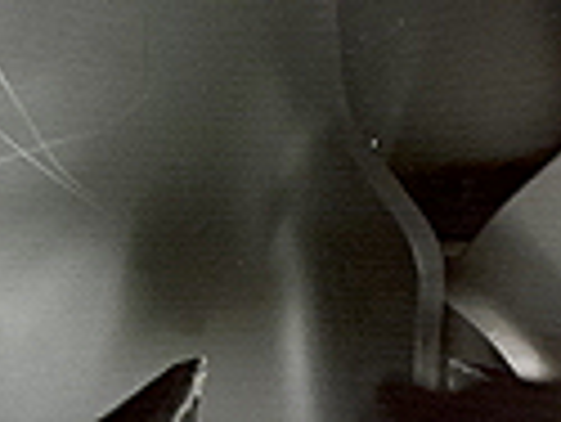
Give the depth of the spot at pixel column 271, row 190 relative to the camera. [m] 0.151 meters
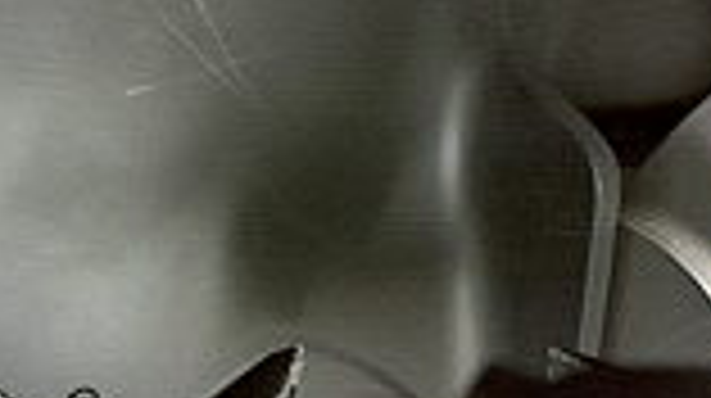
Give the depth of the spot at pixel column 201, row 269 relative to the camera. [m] 0.139 meters
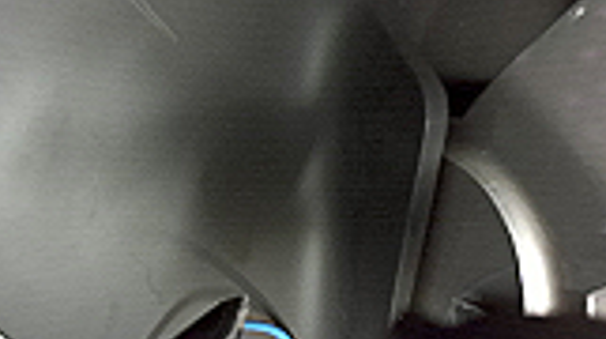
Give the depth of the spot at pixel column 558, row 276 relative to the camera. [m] 0.106 meters
